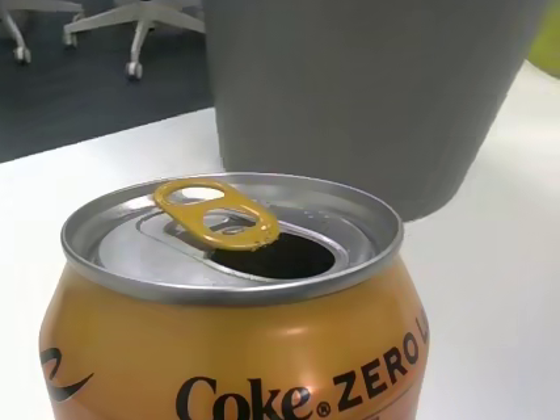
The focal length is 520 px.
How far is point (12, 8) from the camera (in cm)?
226.3
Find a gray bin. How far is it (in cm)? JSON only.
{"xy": [378, 1], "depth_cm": 19.4}
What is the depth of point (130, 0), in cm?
222.4
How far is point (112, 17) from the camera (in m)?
2.191
